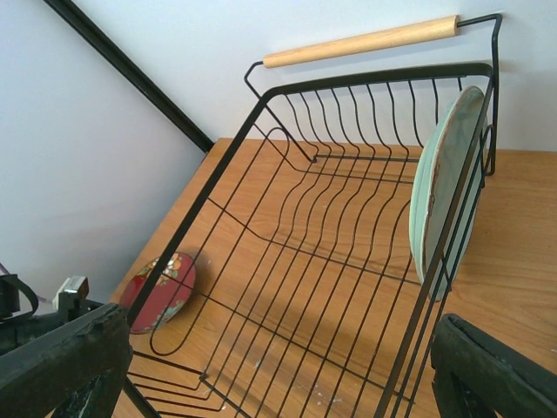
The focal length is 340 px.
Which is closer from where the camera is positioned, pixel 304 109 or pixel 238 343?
pixel 238 343

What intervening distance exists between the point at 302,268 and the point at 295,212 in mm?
96

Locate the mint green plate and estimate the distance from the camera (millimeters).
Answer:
[439,183], 260 millimeters

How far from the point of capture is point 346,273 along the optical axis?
453 mm

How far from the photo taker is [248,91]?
60.4cm

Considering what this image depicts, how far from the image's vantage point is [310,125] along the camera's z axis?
601 millimetres

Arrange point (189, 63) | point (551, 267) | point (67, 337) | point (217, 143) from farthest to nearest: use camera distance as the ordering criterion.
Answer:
point (217, 143) → point (189, 63) → point (551, 267) → point (67, 337)

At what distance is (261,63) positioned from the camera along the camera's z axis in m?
0.500

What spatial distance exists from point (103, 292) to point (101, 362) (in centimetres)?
81.2

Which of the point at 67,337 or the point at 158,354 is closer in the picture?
the point at 67,337

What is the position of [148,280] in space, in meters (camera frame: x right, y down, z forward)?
(-0.162, 0.091, 0.423)

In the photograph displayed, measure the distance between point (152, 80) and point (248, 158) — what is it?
0.923 ft

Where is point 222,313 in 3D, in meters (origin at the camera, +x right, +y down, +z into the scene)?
(-0.088, 0.166, 0.534)

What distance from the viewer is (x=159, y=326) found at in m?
0.564

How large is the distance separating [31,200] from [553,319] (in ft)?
2.722

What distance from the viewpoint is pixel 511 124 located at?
39.3 centimetres

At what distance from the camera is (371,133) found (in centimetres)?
53.0

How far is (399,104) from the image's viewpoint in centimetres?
44.7
